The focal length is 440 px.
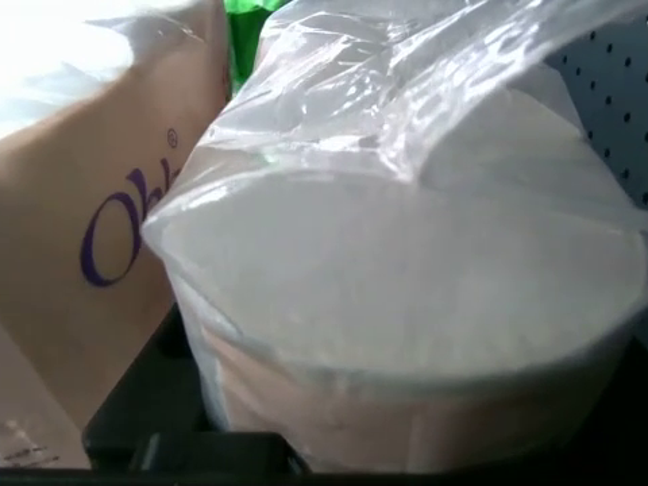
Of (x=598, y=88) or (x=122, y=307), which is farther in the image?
(x=598, y=88)

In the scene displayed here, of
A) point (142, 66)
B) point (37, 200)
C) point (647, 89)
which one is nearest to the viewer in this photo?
point (37, 200)

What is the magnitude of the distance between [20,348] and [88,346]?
0.014 m

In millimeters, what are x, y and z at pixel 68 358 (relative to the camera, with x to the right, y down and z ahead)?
(-57, 26, 100)

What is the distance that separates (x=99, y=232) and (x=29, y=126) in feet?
0.081

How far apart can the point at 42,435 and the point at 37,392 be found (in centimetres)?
1.8

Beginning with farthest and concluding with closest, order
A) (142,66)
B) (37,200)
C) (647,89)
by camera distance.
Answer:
(647,89) → (142,66) → (37,200)

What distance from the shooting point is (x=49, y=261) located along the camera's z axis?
87 mm

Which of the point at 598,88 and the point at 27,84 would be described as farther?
the point at 598,88

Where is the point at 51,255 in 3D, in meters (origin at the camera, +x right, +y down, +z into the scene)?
(-0.053, 0.002, 0.087)

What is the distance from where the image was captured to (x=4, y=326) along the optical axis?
86mm

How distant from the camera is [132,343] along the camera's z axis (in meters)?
0.114

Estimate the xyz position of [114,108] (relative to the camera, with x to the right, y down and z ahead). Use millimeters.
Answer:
(-44, -29, 94)

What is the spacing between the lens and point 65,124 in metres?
0.083

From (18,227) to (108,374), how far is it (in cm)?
4.8

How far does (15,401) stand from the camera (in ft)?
0.326

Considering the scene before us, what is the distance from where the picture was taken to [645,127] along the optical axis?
249mm

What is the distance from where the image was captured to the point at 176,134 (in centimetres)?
12.0

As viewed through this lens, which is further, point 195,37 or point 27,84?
point 195,37

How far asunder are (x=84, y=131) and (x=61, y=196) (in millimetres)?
14

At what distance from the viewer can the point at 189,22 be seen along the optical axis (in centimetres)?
12.8

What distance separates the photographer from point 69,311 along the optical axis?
0.311 ft

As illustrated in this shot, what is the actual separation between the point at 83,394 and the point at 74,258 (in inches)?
1.52
